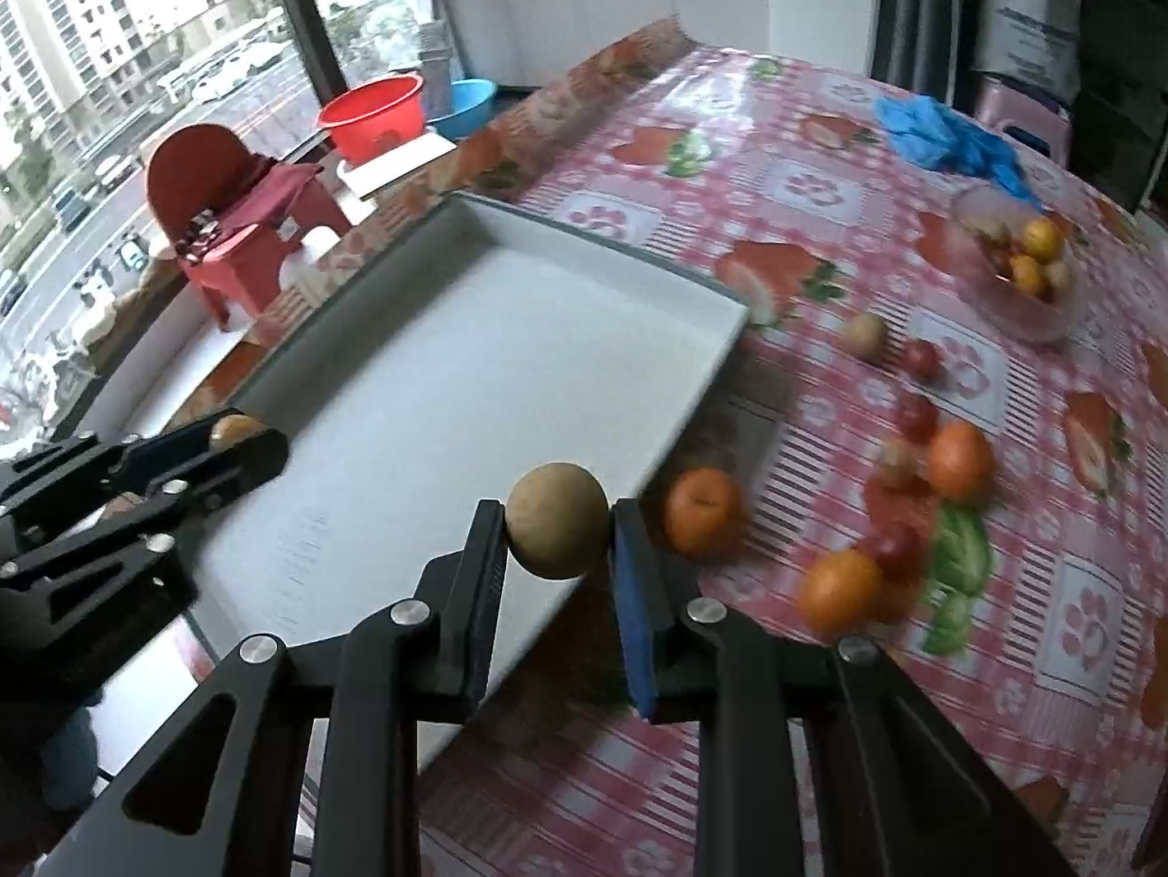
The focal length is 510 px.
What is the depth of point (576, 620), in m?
0.196
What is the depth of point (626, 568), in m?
0.099
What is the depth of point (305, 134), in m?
1.499
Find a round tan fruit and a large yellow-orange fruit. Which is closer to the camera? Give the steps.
Round tan fruit: at (555, 516), depth ≈ 11.0 cm
Large yellow-orange fruit: at (959, 449), depth ≈ 17.4 cm
Comparison: 11.0 < 17.4
Closer: round tan fruit
